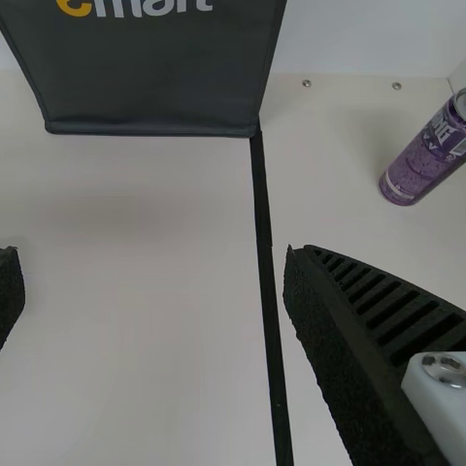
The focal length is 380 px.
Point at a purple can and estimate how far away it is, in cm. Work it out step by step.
Position in the image: (428, 161)
Opposite edges: (423, 127), (459, 166)
Span in the image = √((459 − 423)² + (166 − 127)²) = 53 px
Physical span ≈ 5.7 cm
Depth = focal length × physical span ÷ span in the image = 380 × 5.7 ÷ 53 = 40.9 cm
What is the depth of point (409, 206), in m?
0.498
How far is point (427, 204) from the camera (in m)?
0.501
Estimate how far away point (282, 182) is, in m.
0.511
